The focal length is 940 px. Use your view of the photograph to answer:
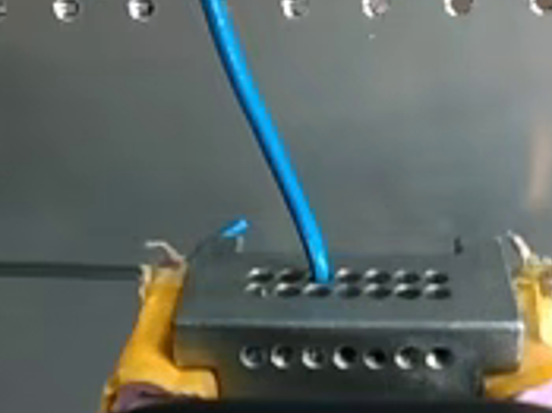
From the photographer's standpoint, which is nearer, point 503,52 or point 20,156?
point 503,52

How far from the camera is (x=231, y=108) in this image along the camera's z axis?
0.802 feet

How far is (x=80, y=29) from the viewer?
25.0 centimetres

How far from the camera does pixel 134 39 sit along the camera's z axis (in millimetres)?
247

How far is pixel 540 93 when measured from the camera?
22.5 centimetres

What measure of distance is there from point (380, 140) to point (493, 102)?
0.097 feet

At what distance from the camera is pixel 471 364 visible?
0.383 feet

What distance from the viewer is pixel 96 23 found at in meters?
0.248

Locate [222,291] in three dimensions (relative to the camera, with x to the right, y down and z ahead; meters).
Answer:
(-0.007, 0.011, 0.125)

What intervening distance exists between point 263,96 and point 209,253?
0.113 m

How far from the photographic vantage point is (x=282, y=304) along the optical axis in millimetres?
121

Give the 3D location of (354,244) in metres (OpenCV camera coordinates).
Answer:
(0.020, 0.010, 0.244)

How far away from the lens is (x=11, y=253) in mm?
268

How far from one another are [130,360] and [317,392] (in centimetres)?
2.4

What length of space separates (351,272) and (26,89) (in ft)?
0.508

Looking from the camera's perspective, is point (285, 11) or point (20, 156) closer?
point (285, 11)

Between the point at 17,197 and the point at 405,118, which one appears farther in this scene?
the point at 17,197
